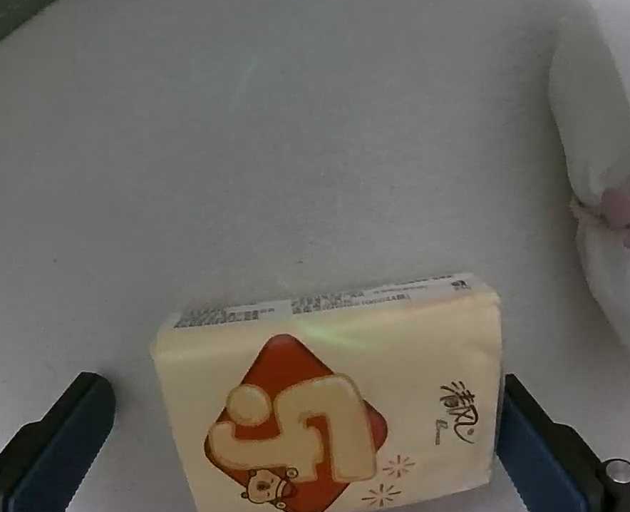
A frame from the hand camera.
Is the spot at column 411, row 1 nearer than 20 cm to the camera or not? yes
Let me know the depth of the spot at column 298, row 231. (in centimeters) approx. 9.7 cm
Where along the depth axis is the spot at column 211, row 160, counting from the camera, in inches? approx. 3.7 in
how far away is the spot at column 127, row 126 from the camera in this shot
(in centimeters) approx. 9.2 cm
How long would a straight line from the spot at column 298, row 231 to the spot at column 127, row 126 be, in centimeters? approx. 4.7 cm
